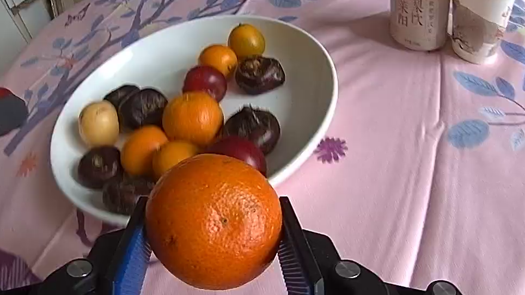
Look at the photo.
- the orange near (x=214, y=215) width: 0.04 m
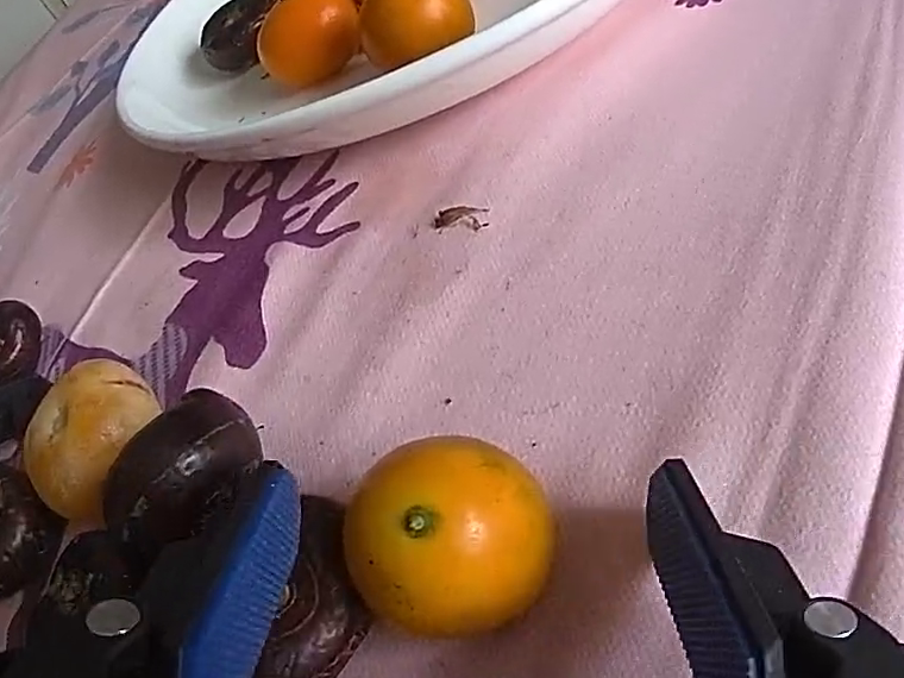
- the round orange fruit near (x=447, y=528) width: 0.04 m
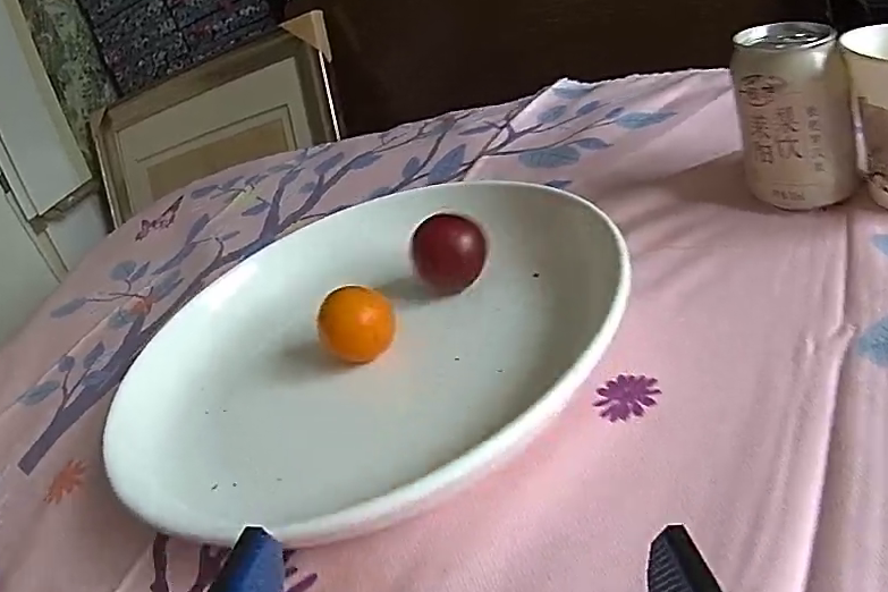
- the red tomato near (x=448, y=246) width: 0.04 m
